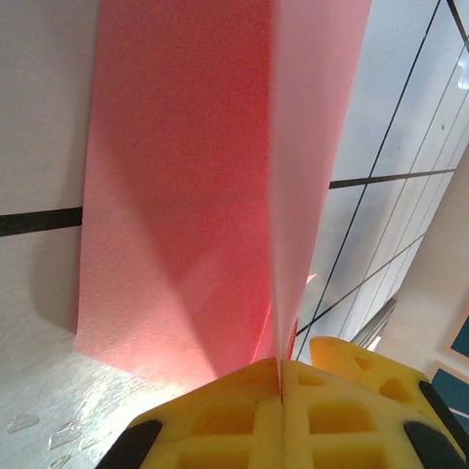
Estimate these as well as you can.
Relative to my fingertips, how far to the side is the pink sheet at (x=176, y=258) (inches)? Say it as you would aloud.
Left: one inch
